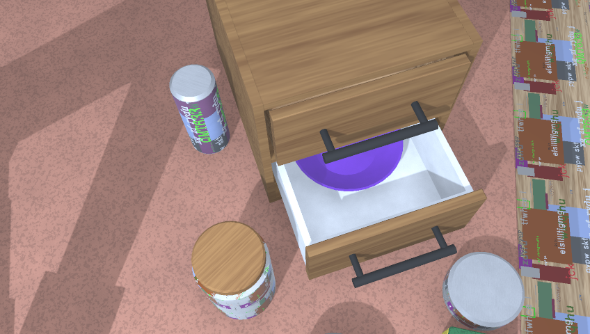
Of the jar @ x=234, y=269 and the can @ x=483, y=291, which sits deeper in the scene? Format: JSON Answer: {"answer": "can"}
Does the camera see the surface at x=570, y=174 at a greater distance than the surface at x=60, y=111? Format: JSON Answer: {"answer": true}
Measured from the camera, is the surface at x=95, y=288 farther than the surface at x=334, y=5? Format: JSON Answer: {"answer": true}
how far apart the jar @ x=234, y=269 and the can @ x=483, y=291
[inches] Format: JSON Answer: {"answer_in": 11.1}
So how far away from us is the surface at x=469, y=89 in this picture? [inches] Format: JSON Answer: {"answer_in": 29.2}
From the camera's point of view, how much farther is the surface at x=527, y=318 than the surface at x=226, y=298? [inches] Format: JSON Answer: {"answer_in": 34.3}
